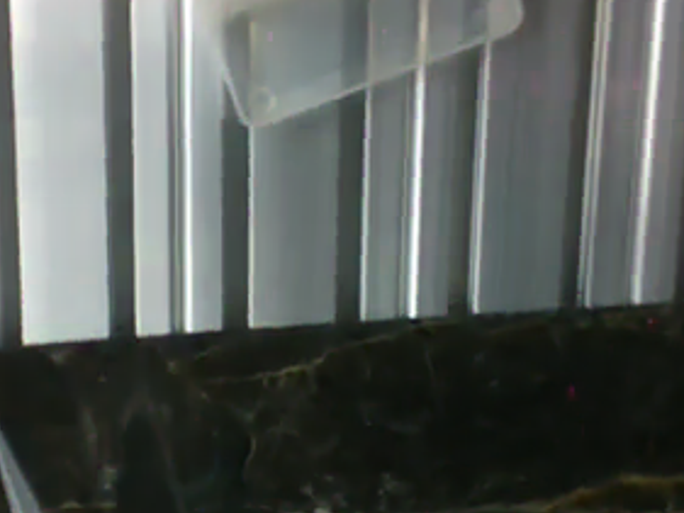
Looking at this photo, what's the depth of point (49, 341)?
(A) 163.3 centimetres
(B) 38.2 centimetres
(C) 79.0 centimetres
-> B
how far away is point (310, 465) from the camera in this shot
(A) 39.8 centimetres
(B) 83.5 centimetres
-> A
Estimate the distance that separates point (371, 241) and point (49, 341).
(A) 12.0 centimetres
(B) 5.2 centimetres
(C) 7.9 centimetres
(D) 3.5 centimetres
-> A
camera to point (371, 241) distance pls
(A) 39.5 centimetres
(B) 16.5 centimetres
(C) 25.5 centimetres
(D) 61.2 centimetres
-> A
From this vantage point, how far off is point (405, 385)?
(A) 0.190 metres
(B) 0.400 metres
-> B
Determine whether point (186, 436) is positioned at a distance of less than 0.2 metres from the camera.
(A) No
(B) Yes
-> A
